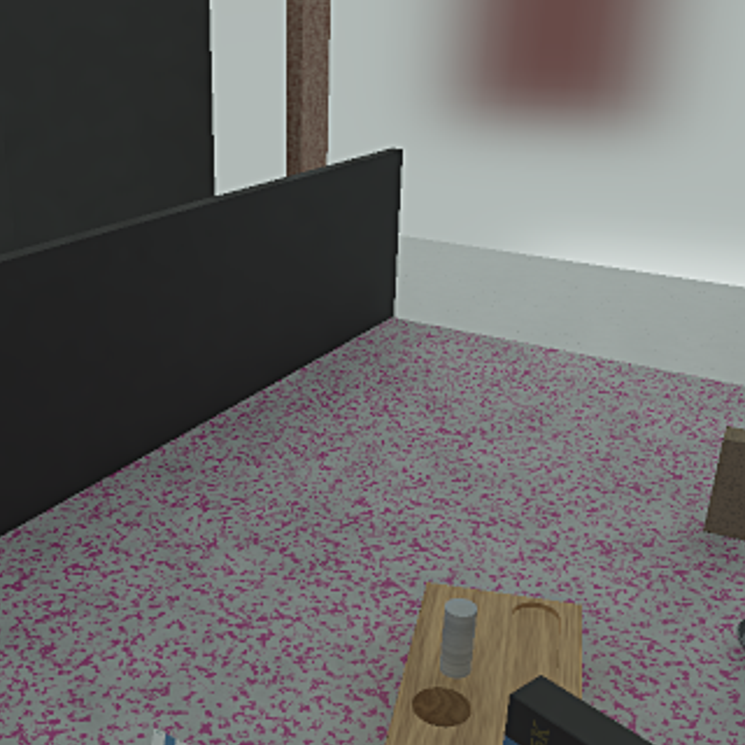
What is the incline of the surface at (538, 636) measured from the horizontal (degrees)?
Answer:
0 degrees
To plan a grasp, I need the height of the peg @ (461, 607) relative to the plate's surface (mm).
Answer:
55 mm
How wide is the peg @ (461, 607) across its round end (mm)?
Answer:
23 mm
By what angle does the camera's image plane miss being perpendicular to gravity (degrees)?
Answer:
69 degrees
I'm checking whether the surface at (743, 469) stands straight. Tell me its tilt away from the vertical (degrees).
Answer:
0 degrees
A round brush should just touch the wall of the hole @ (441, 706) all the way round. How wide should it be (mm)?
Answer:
42 mm
